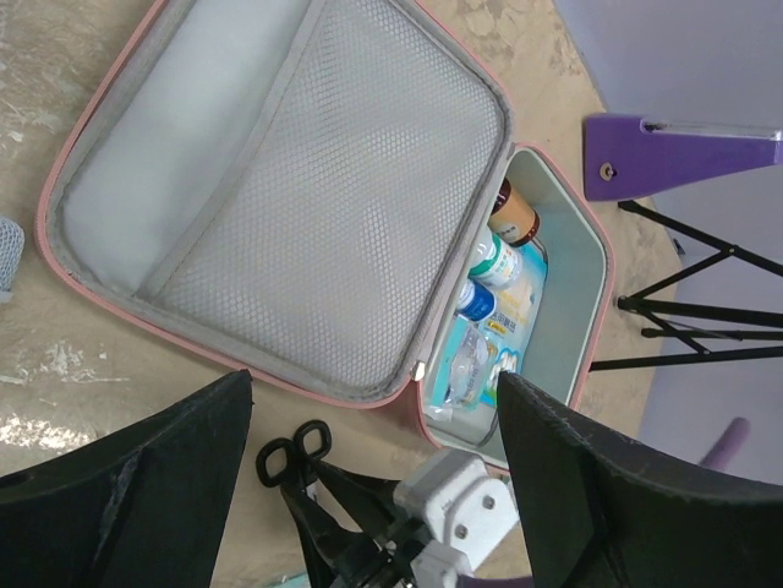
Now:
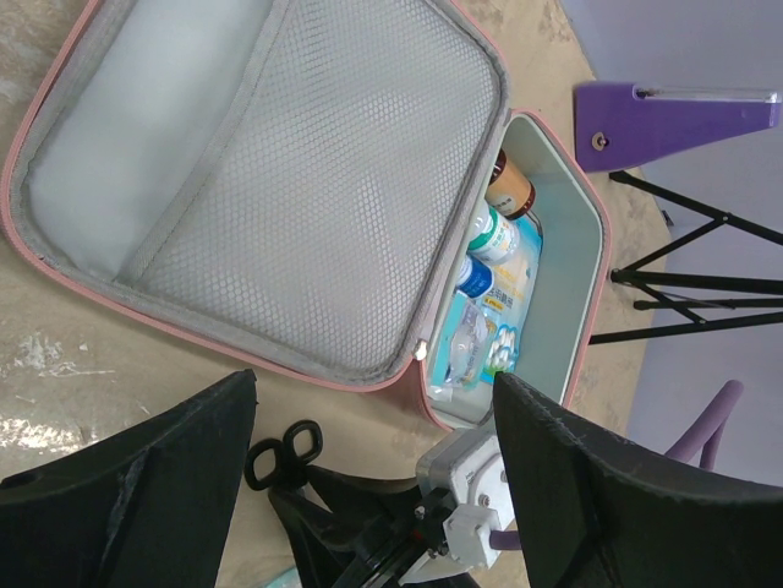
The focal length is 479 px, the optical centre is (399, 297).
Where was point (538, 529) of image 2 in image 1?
on the gripper
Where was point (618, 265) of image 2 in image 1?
[625, 292]
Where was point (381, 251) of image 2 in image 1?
[383, 276]
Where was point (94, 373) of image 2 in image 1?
[111, 380]
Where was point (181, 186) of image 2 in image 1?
[199, 211]
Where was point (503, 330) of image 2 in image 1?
[505, 353]
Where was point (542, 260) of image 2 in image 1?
[547, 286]
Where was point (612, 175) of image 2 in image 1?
[621, 204]
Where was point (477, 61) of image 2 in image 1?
[483, 99]
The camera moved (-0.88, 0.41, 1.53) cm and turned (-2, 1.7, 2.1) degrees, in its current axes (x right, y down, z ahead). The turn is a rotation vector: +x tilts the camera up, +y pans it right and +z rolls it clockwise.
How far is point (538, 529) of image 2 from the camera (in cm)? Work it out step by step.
In image 1: it moves with the camera, so can't triangulate
Depth ≈ 10.1 cm
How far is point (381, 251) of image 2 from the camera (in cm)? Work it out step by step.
In image 1: (383, 276)
Lens distortion: small
Corrected for the turn = (383, 276) rotated by (2, -1.7, -2.1) degrees = (368, 260)
Shift in x = 368 - 381 = -13 px
Pixels from centre = 368 - 399 = -31 px
Depth = (focal length * move right - pixels from centre * move ahead) / shift = (479 * (-0.88) - (-31) * 1.53) / (-13) = (-421.52 - (-47.43)) / (-13) = -374.09 / (-13) = 28.8 cm
